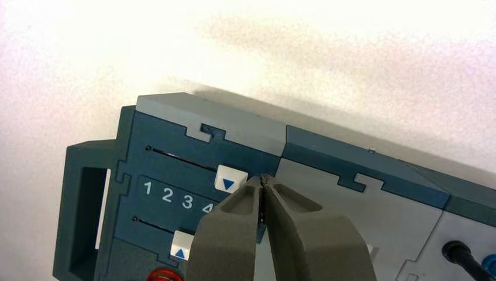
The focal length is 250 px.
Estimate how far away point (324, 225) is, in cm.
7.4
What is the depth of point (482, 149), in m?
0.209
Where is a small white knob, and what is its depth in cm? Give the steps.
Location: (231, 178)
Edges: (226, 191), (233, 168)
Size in the image = √((233 − 226)² + (191 − 168)²) = 24 px
Actual size ≈ 1.4 cm
Distance = focal length × actual size / size in the image = 250 × 1.4 / 24 = 14.6 cm
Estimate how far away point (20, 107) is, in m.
0.274
